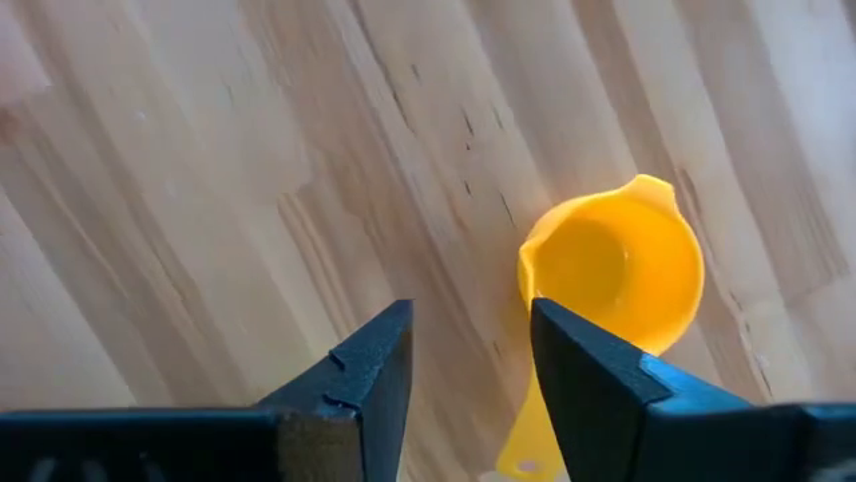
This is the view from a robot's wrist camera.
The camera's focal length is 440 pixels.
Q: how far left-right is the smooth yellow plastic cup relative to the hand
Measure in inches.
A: Should be 2.8 inches right.
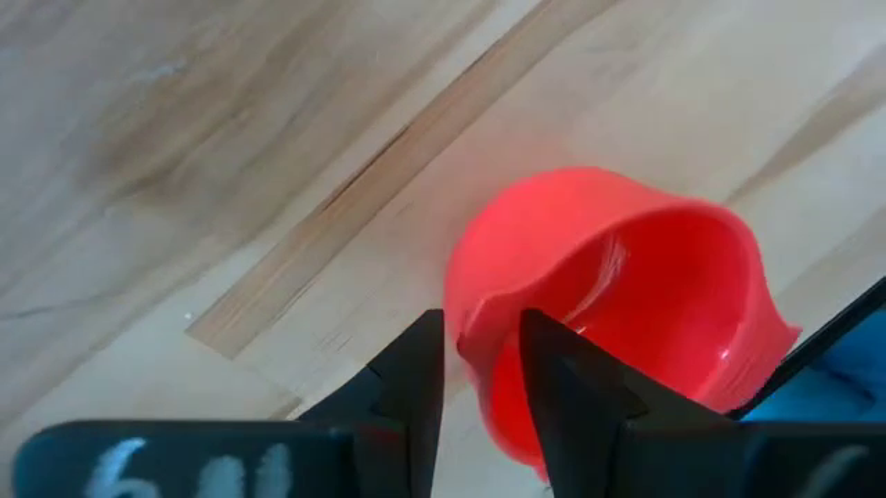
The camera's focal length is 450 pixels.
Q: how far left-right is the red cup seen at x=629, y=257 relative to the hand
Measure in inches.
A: Should be 1.8 inches right.
